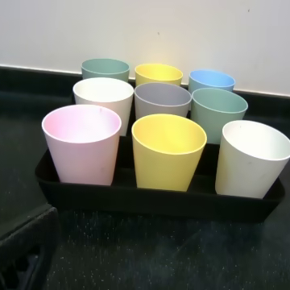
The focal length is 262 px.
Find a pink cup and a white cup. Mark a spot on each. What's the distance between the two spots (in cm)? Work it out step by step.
Pink cup: at (82, 145), depth ≈ 23.4 cm
White cup: at (255, 157), depth ≈ 25.5 cm
Offset across the image ≈ 16.2 cm
Depth offset = 25.5 − 23.4 = 2.1 cm
Total distance = √(offset across the image² + depth offset²) = √(16.2² + 2.1²) = 16.3 cm
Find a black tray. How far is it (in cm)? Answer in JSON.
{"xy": [159, 202], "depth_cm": 27.5}
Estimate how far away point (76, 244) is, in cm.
24.7
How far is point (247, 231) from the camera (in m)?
0.288
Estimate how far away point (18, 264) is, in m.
0.074
